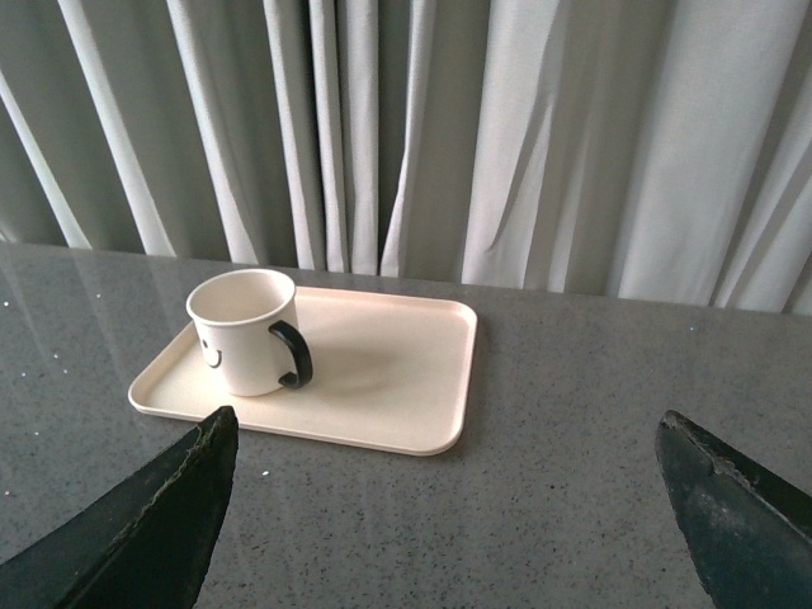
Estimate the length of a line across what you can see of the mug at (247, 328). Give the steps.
True size ≈ 12.2 cm
Endpoints: (235, 270), (261, 394)
Size in pixels = sqrt((261 - 235)^2 + (394 - 270)^2) = 127 px
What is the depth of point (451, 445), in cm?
40.6
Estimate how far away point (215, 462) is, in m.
0.087
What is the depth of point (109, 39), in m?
0.557
